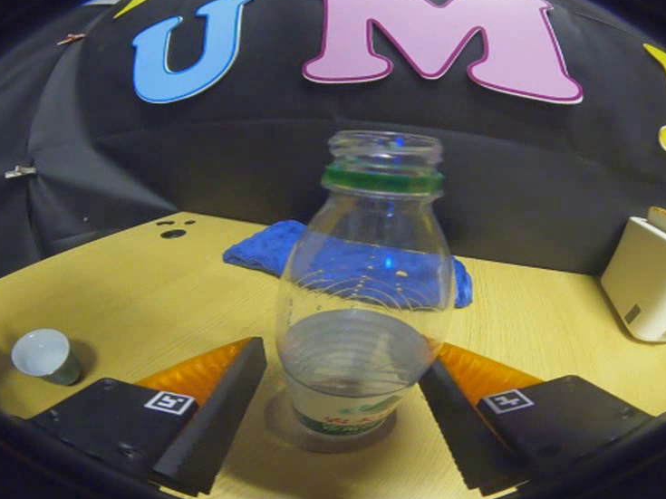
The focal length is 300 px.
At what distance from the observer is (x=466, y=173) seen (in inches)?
13.32

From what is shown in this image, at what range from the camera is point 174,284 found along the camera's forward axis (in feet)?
1.090

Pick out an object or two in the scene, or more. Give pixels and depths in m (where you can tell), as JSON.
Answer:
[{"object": "water bottle", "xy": [361, 287]}, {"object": "worktop", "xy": [554, 323], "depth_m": 0.269}, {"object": "blue towel", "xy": [264, 249], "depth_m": 0.384}]

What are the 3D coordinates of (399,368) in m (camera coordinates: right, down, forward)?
(0.025, 0.051, 0.099)

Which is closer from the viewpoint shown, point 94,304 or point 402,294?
point 402,294

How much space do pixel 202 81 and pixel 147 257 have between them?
334 millimetres

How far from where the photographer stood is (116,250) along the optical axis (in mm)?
415

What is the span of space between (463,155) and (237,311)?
342 millimetres

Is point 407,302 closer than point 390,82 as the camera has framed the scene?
Yes

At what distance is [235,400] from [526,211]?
42.1 centimetres

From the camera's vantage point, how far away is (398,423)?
0.169 m

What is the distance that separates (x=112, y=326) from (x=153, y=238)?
283mm

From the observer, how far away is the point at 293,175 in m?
0.439

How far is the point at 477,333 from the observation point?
0.270 m

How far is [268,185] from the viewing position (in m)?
0.468

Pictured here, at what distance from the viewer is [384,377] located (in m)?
0.099

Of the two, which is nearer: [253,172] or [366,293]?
[366,293]

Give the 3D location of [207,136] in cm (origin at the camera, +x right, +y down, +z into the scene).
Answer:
(-21.3, -21.4, 41.8)
